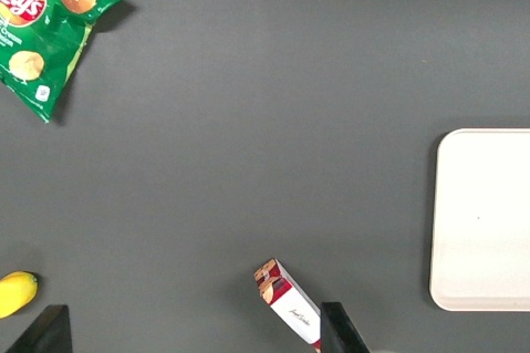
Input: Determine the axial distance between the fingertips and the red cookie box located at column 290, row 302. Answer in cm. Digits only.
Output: 37.3
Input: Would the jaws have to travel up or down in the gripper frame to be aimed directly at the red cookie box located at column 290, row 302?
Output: down
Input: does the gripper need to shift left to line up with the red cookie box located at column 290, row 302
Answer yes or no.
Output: No
